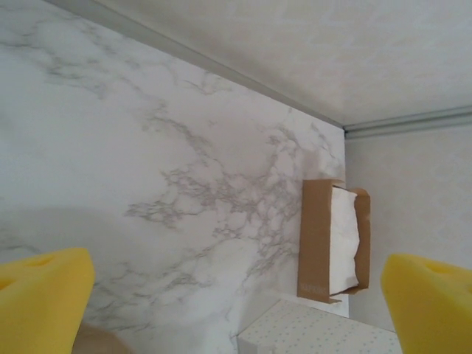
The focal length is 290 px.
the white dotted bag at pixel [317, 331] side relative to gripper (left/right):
right
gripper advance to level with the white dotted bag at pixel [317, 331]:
5.8 inches
